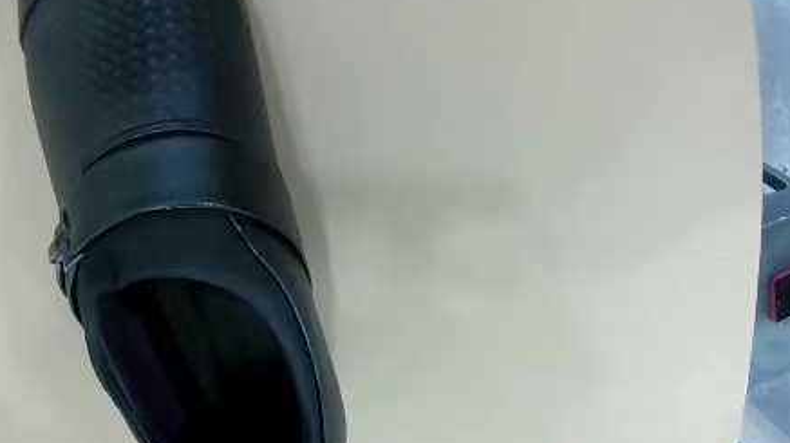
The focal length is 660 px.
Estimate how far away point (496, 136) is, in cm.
25.4
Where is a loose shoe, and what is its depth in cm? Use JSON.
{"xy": [176, 212], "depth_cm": 16.8}
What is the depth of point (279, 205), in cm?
19.4
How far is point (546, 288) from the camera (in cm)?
27.7
